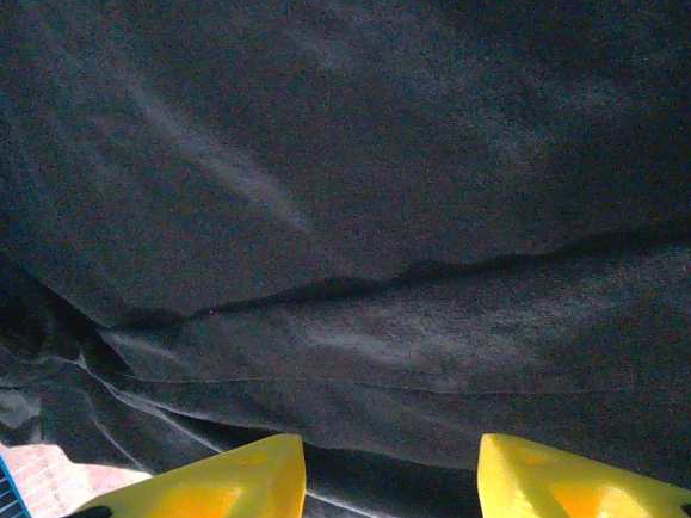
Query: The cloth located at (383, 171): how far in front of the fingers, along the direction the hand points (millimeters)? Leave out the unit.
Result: 89
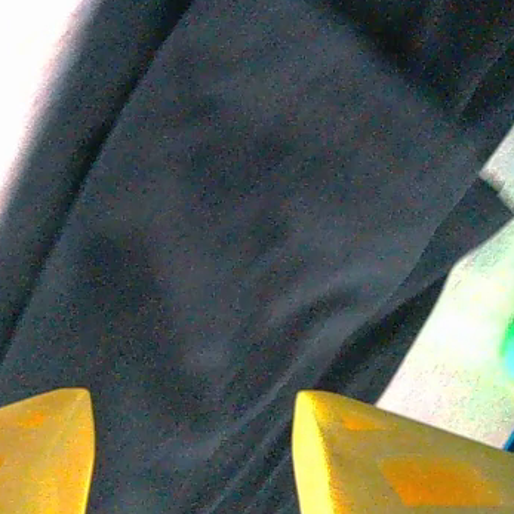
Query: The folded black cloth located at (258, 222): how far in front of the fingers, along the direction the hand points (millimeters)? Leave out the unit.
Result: 82
